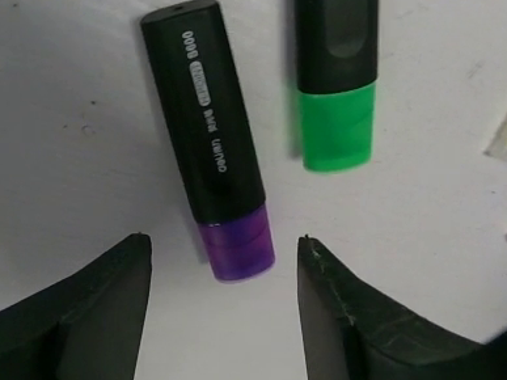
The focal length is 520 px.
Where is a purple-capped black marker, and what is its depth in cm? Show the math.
Pixel: (190, 57)
Opposite edges: (174, 151), (251, 131)
Size in pixels = √((251 - 174)² + (151 - 131)²) = 80 px
Actual size ≈ 2.5 cm
Depth = focal length × actual size / size in pixels = 520 × 2.5 / 80 = 16.2 cm
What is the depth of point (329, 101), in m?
0.17
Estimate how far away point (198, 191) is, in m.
0.17
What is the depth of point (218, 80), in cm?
15.4
